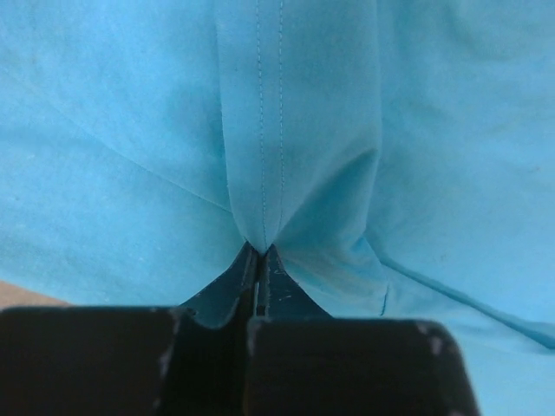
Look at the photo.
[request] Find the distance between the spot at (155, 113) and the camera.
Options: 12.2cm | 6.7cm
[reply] 12.2cm
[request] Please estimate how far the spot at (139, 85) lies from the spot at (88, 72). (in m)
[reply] 0.016m
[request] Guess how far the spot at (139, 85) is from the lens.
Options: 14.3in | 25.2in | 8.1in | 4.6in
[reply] 4.6in
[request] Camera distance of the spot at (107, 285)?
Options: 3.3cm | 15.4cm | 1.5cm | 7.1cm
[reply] 15.4cm
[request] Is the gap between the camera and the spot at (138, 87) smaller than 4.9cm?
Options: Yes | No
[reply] No
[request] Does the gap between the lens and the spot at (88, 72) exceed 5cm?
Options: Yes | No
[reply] Yes
